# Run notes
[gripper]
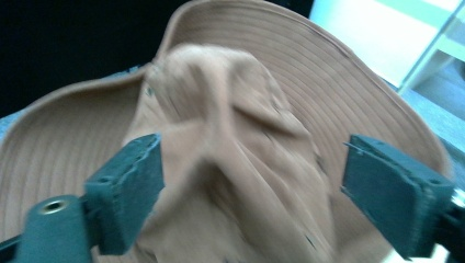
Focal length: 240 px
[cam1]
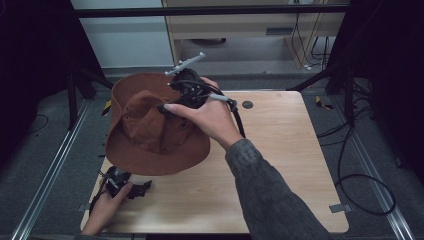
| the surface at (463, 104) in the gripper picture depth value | 129.1 cm |
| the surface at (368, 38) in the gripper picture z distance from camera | 122.1 cm |
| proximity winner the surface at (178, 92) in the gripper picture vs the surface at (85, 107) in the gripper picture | The surface at (178, 92) in the gripper picture |
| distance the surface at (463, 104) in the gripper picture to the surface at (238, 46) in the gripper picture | 162.3 cm |
